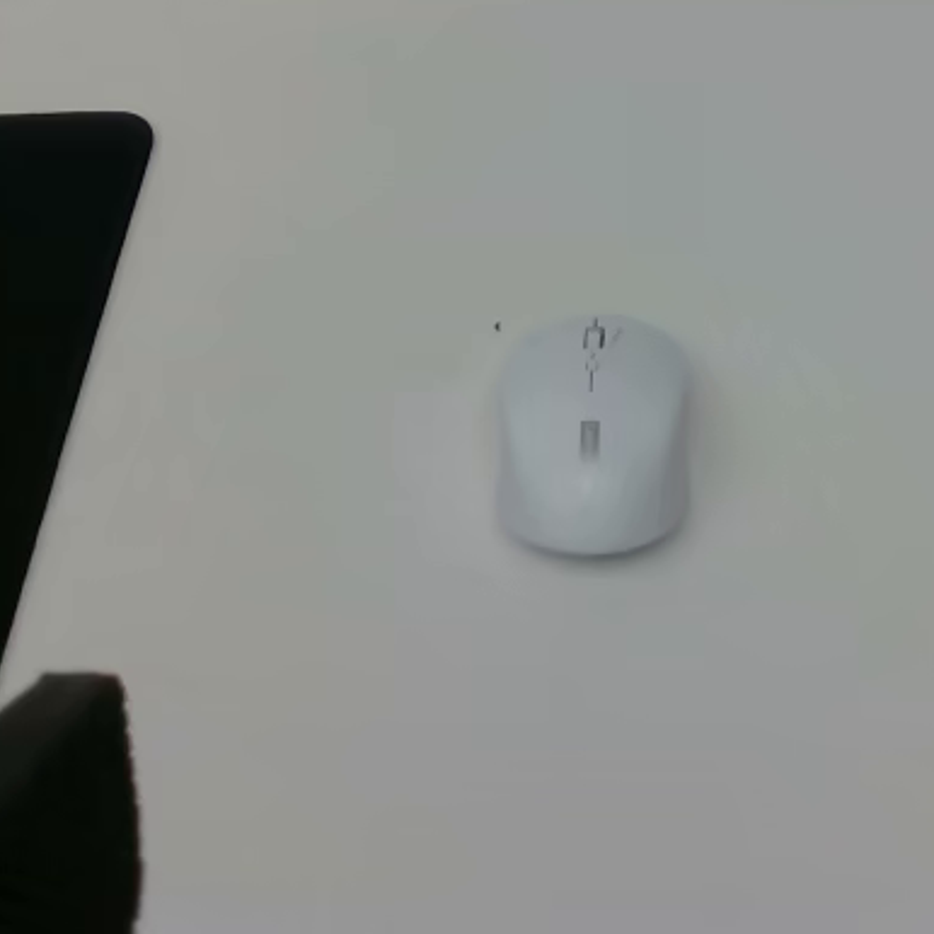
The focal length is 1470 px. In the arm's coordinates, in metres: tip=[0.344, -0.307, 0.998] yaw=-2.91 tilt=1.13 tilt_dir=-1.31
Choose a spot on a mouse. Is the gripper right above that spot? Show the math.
Mouse: pixel (594, 431)
Going straight down, the gripper lands: below the image
Gap right in the image ≈ 0.007 m
Gap up in the image ≈ 0.231 m
Image right, in the arm's axes = (cos(yaw), sin(yaw)) = (cos(-2.91), sin(-2.91)) = (-0.973, -0.230)
Image up, in the arm's axes = (-sin(yaw), cos(yaw)) = (0.230, -0.973)
Move = gap right · image right + gap up · image up = 0.007 · (-0.973, -0.230) + 0.231 · (0.230, -0.973) = (0.046, -0.226) m
Target = tip + move = (0.344, -0.307) + (0.046, -0.226) = (0.390, -0.533) m
Distance to move = √(0.046² + (-0.226)²) = 0.231 m
Lined up (within 0.02 m)? 0.231 ≥ 0.02, so no
